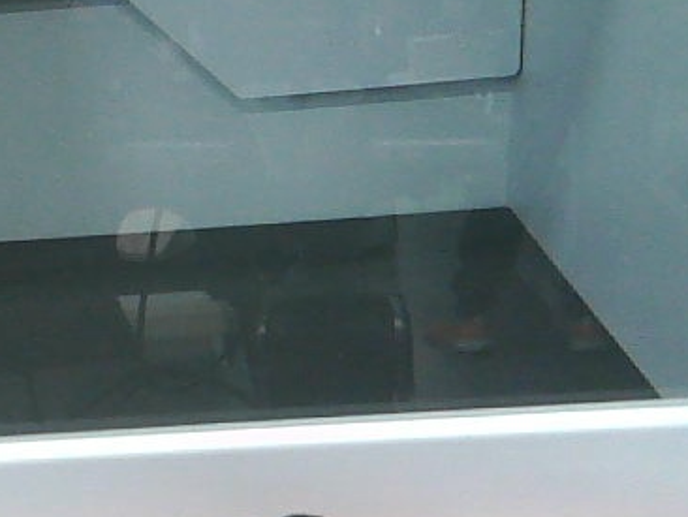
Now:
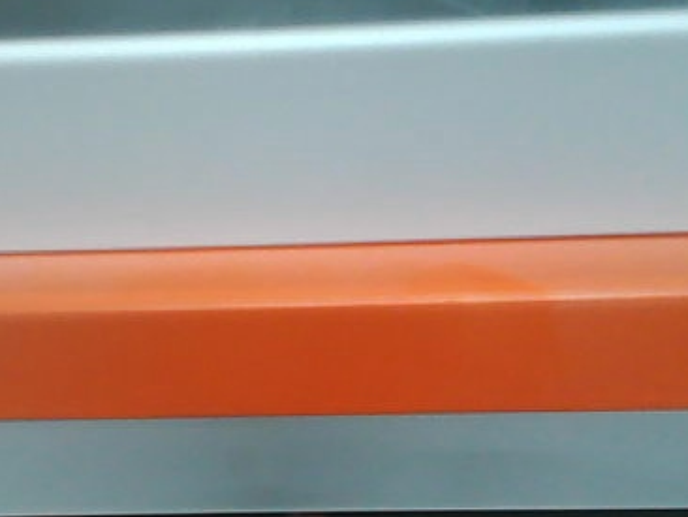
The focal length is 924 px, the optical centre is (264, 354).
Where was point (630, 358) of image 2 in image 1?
out of view
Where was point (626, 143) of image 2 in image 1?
[524, 500]
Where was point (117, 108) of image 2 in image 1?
[168, 484]
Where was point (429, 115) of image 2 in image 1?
[385, 485]
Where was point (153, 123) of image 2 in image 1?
[193, 492]
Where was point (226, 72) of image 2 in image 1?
[243, 461]
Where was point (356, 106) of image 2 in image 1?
[333, 479]
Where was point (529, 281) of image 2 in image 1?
out of view
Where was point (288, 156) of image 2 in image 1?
[288, 511]
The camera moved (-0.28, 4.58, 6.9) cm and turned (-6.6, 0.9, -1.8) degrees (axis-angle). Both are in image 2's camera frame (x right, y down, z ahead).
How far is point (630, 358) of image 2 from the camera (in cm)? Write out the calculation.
In image 1: out of view, so can't triangulate
Depth by eye: about 14.9 cm
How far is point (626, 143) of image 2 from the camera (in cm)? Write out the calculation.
In image 1: (524, 500)
Lens distortion: small
Corrected for the turn = (524, 500) rotated by (6.6, -0.9, 1.8) degrees = (502, 400)
Disparity in y = 400 - 143 = 257 px
Pixels from centre = 400 - 354 = 46 px
Depth = (focal length * move down - pixels from centre * move ahead) / disparity = (924 * 4.58 - 46 * 6.9) / 257 = (4231.92 - 317.4) / 257 = 3914.52 / 257 = 15.2 cm
